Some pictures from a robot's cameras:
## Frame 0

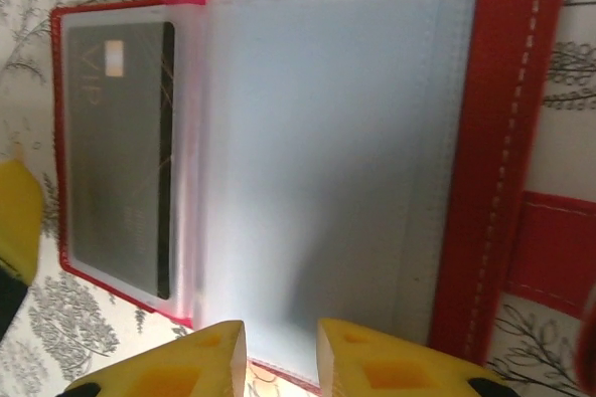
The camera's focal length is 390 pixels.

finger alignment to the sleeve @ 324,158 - Right 0.4 inches; up 1.5 inches
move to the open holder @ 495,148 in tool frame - Right 1.6 inches; up 1.8 inches; forward 0.1 inches
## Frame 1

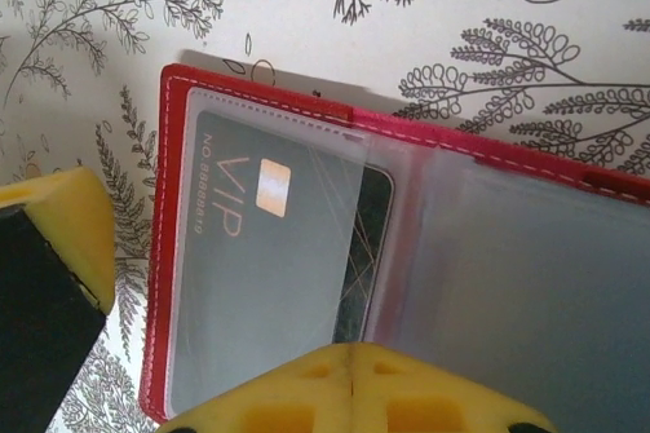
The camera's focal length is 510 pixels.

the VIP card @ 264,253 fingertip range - 1.4 inches
